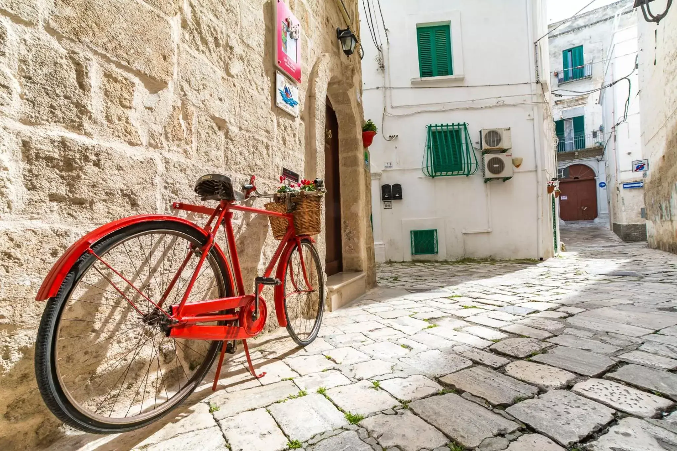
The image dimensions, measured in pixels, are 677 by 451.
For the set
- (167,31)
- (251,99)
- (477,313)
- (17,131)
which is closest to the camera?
(17,131)

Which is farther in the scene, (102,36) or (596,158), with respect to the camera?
(596,158)

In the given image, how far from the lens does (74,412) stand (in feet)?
3.73

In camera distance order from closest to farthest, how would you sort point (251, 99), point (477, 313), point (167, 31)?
point (167, 31), point (251, 99), point (477, 313)

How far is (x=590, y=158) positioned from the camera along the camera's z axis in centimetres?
2022

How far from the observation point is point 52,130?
1.32m

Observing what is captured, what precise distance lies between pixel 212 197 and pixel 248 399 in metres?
0.95

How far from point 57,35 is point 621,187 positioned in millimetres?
17510

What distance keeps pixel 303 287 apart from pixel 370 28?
754cm

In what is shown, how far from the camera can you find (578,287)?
14.1ft

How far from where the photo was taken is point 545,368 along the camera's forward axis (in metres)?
1.87

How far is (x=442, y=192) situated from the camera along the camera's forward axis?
8.50m

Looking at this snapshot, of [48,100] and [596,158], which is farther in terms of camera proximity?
[596,158]

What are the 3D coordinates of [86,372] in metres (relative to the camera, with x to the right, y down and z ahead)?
(-1.01, 0.59, 1.43)

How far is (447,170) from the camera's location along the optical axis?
8398mm

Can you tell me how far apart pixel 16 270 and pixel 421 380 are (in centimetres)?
174

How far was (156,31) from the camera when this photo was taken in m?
1.74

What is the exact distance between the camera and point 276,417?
1.47 meters

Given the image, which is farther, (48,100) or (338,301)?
(338,301)

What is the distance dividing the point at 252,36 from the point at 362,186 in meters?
2.47

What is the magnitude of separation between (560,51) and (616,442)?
25040 mm

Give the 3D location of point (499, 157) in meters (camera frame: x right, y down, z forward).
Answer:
(3.59, -1.51, 7.92)

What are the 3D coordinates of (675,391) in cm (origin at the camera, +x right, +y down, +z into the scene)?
(149, 73, 157)
